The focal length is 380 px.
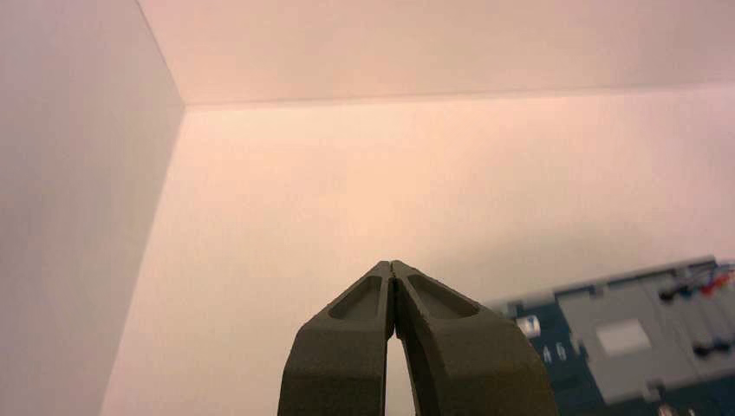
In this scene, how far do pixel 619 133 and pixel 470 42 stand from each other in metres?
0.298

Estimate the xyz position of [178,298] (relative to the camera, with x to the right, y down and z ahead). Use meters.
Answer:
(-0.242, 0.115, 0.481)

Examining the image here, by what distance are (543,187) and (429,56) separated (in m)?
0.278

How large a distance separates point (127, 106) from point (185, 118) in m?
0.158

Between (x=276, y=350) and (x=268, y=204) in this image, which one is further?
(x=268, y=204)

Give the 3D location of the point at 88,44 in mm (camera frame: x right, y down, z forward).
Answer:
(-316, -188, 423)

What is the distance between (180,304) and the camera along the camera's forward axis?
47.6 centimetres

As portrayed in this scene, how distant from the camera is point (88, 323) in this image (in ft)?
1.331

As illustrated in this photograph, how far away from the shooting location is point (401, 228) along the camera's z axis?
0.534 meters

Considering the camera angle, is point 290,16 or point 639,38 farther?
point 639,38

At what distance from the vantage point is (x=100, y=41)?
0.443 m

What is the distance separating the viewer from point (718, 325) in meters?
0.377

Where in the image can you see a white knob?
[526, 327]

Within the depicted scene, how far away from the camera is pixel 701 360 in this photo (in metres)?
0.359

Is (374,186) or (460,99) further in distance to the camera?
(460,99)

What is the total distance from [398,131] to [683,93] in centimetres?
53.5

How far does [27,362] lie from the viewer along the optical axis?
0.335m

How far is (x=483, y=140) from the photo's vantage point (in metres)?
0.622
